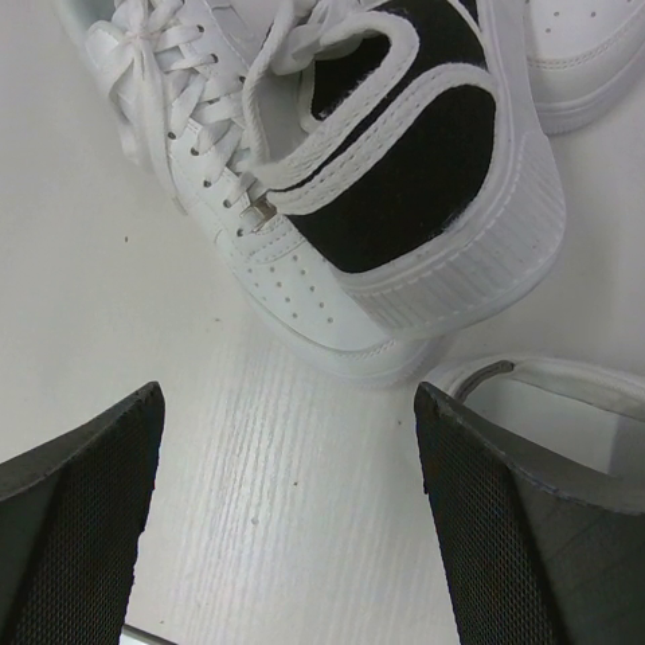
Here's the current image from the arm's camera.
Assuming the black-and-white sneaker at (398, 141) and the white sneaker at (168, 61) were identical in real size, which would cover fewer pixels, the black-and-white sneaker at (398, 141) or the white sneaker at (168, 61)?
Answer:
the white sneaker
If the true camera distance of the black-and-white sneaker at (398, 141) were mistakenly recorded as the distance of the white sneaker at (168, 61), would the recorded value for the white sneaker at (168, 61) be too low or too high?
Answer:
too low
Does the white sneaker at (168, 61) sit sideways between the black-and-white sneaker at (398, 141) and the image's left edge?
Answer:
yes
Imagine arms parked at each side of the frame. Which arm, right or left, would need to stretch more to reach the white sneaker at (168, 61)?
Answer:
right
